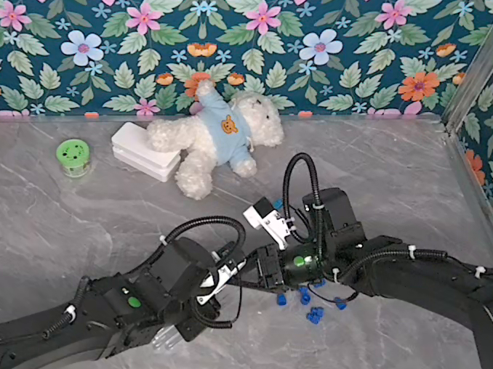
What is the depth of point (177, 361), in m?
0.883
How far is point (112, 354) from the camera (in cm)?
60.8
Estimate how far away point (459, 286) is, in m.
0.545
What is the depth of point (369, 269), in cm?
67.6
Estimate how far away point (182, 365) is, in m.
0.878
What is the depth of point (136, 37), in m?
1.102
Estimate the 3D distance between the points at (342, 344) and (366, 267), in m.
0.288
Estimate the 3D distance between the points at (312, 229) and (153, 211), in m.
0.378
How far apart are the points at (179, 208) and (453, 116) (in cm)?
68.7
